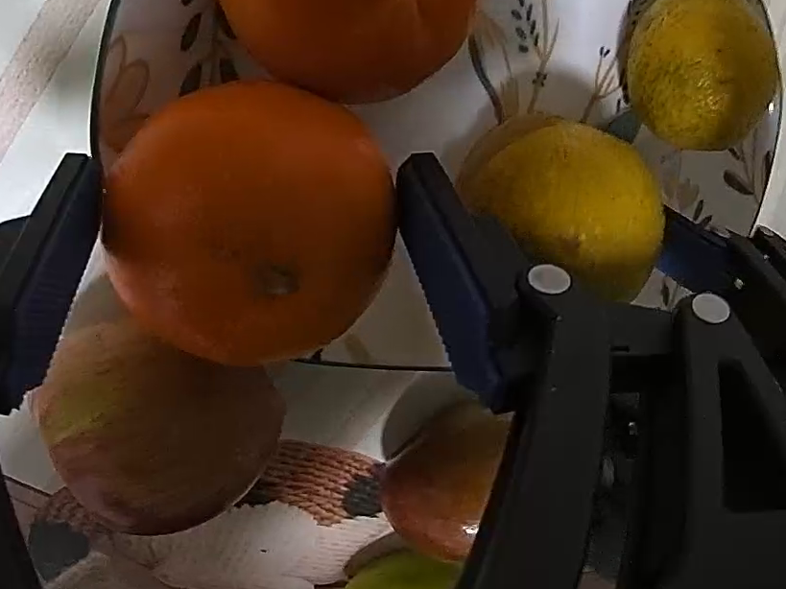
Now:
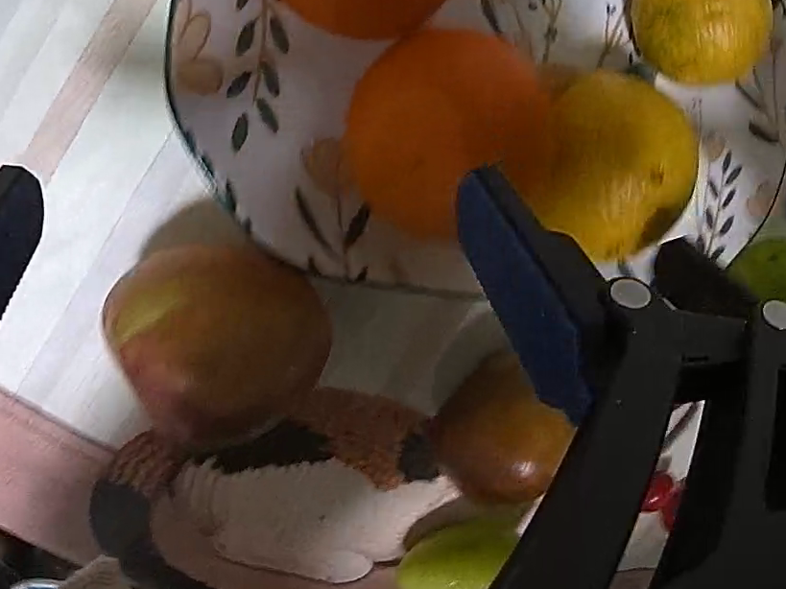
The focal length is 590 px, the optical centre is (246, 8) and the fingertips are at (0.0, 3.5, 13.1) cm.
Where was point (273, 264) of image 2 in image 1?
[220, 351]
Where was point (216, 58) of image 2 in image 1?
[153, 115]
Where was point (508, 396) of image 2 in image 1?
[459, 454]
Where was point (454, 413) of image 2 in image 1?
[403, 470]
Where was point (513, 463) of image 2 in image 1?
[462, 522]
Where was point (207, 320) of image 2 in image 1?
[146, 425]
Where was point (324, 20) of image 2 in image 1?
[299, 78]
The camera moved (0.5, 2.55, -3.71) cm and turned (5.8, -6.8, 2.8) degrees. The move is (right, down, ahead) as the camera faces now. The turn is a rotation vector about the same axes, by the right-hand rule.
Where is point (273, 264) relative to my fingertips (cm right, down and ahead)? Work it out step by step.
Same point in image 1: (220, 351)
Lens distortion: too large to triangulate
Estimated depth ≈ 16.2 cm
Right of the camera ≈ 0.8 cm
Down from the camera ≈ 7.5 cm
From the fingertips = (right, down, depth) - fingertips = (0.8, 7.5, 16.2) - (0.0, 3.5, 13.1) = (0.8, 4.0, 3.1) cm
Would closing now pinch that exact spot? no
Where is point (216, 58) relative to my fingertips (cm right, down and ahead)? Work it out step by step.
Same point in image 1: (153, 115)
Lens distortion: small
With the camera's turn undone = (153, 115) rotated by (-5.8, 6.8, -2.8) degrees = (229, 179)
Parallax in y = 179 - 58 = 121 px
Pixels from centre = 179 - 8 = 171 px
Depth = (focal length × move down - pixels from centre × move ahead) / parallax = (590 × 2.55 - 171 × (-3.71)) / 121 = (1504.5 - (-634.41)) / 121 = 2138.91 / 121 = 17.7 cm
Right of the camera = (x - centre x) × depth / focal length = (216 - 246) × 17.7 / 590 = -0.9 cm
Down from the camera = (y - centre y) × depth / focal length = (58 - 8) × 17.7 / 590 = 1.5 cm
From the fingertips = (right, down, depth) - fingertips = (-0.9, 1.5, 17.7) - (0.0, 3.5, 13.1) = (-0.9, -2.0, 4.6) cm
Would closing now pinch that exact spot? no
